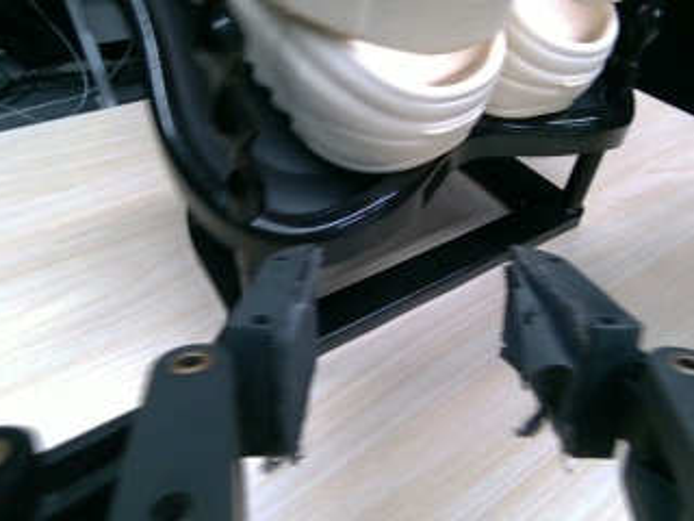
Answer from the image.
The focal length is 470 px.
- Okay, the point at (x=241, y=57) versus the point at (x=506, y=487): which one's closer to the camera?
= point at (x=241, y=57)
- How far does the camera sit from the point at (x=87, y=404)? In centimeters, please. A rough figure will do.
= 25
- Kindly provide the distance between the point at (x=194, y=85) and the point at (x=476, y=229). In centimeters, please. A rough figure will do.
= 21
